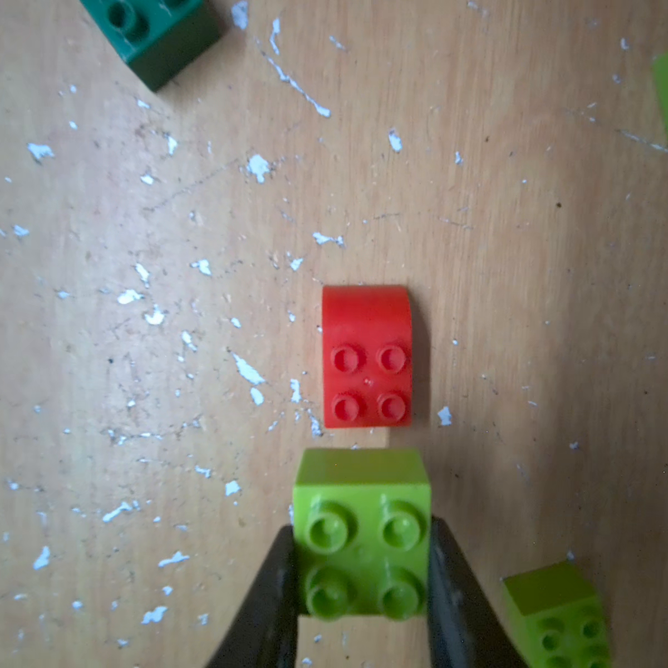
Operator: Looking at this frame, how far are the fingertips from the lime green studded brick seen at (363, 492) in centimeters?
Robot: The gap between the jaw tips and the lime green studded brick seen at (363, 492) is about 2.1 cm.
